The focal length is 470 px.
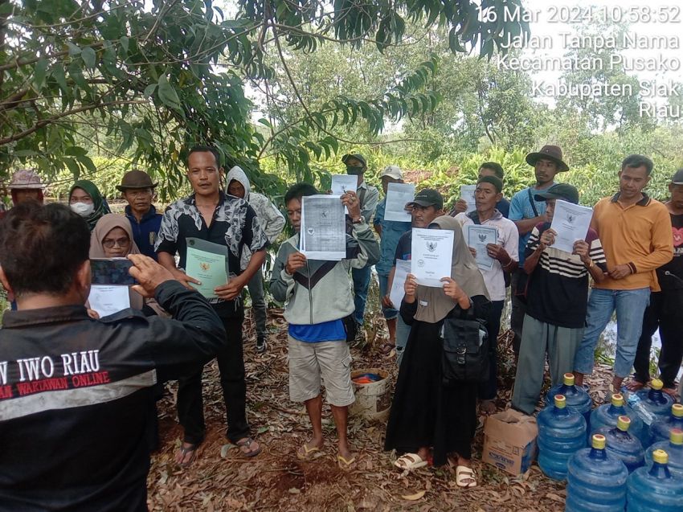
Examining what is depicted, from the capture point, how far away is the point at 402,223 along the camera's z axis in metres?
5.34

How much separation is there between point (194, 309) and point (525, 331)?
3.12 metres

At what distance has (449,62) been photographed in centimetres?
1511

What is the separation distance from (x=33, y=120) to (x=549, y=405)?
4.72 m

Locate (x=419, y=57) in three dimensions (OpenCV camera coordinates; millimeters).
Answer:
(2112, -5405, 12727)

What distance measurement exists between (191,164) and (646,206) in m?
3.68

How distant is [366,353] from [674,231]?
10.9ft

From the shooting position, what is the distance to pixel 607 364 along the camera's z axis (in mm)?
5387

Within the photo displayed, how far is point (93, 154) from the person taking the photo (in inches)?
700

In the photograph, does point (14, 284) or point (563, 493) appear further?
point (563, 493)

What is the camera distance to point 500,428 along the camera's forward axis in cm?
345

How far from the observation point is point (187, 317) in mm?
1608

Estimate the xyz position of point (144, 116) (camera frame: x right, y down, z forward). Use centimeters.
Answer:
(-178, -125, 421)

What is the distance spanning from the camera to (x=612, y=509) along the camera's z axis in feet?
9.07

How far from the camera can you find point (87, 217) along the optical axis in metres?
3.83

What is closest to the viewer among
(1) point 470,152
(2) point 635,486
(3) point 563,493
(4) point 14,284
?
(4) point 14,284

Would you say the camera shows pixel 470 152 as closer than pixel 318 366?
No

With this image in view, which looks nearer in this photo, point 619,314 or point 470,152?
point 619,314

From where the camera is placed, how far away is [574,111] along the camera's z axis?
20.0 m

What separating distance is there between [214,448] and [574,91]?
2172cm

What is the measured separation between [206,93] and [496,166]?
2800 mm

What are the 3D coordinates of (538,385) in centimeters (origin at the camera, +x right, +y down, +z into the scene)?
(165, 108, 391)

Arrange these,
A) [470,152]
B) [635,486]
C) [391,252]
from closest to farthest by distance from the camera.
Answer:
1. [635,486]
2. [391,252]
3. [470,152]
